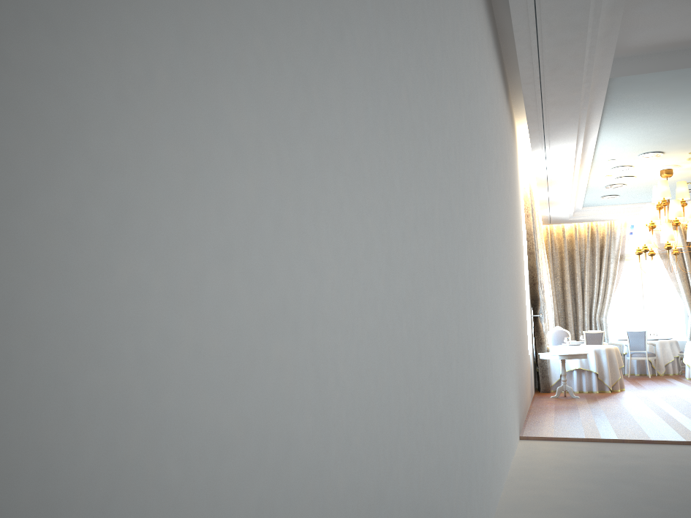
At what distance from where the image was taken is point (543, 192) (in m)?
13.8

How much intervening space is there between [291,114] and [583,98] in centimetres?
790

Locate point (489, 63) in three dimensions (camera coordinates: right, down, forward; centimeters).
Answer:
(133, -180, 600)

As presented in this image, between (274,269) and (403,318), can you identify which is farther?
(403,318)

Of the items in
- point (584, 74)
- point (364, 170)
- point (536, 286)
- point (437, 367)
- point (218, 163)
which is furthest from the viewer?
point (536, 286)

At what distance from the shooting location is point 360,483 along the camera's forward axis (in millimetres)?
1571

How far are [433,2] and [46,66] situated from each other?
2.70 metres

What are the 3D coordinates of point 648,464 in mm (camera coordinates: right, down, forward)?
(2769, 1875, 5904)

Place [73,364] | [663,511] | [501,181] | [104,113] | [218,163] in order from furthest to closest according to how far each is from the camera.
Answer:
[501,181]
[663,511]
[218,163]
[104,113]
[73,364]

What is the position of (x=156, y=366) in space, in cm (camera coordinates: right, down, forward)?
(-23, 13, 80)

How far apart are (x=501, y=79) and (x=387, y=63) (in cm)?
587

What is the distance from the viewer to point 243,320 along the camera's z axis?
3.37 feet

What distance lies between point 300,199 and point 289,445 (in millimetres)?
474

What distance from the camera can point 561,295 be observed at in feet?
59.5

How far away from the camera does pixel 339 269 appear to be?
4.94ft

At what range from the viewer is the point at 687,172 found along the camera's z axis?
1332cm

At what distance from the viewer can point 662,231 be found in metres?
12.3

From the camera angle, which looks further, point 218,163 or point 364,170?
point 364,170

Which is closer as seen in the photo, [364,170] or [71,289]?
[71,289]

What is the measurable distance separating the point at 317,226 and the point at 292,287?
0.20 meters

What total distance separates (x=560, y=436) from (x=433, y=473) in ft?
17.6

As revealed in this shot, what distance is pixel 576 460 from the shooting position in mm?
6131

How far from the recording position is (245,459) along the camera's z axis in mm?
1009
